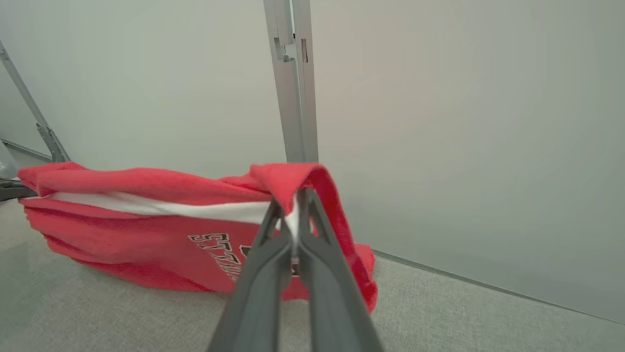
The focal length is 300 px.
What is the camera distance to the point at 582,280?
0.53 metres

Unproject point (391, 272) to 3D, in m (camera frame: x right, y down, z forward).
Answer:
(0.075, 0.092, 0.296)

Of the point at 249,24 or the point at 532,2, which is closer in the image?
the point at 532,2

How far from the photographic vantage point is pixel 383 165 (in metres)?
0.55

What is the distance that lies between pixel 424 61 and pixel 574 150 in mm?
229

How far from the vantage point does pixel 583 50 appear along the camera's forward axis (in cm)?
36.3

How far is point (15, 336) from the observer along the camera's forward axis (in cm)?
23.0

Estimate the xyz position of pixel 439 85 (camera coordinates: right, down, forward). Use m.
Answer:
(0.177, -0.126, 0.440)

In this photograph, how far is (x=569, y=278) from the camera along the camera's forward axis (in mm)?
532

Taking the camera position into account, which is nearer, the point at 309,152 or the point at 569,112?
the point at 569,112

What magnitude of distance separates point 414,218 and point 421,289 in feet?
1.05

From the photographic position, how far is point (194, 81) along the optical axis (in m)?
0.59

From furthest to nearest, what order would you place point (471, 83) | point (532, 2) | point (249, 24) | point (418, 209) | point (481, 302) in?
point (418, 209)
point (249, 24)
point (471, 83)
point (532, 2)
point (481, 302)

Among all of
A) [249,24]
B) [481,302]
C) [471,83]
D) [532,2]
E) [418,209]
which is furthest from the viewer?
[418,209]

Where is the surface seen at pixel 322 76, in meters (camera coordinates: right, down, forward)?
(0.016, -0.160, 0.494)

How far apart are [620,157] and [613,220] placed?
105 millimetres

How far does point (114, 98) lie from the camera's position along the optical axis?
2.334ft

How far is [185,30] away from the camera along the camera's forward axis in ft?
1.77

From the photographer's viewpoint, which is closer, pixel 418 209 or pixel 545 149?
pixel 545 149

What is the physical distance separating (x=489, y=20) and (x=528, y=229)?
0.33m

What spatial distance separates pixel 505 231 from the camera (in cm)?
52.9

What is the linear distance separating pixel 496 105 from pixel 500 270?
31.5 cm

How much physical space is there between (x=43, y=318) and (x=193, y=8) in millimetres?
496
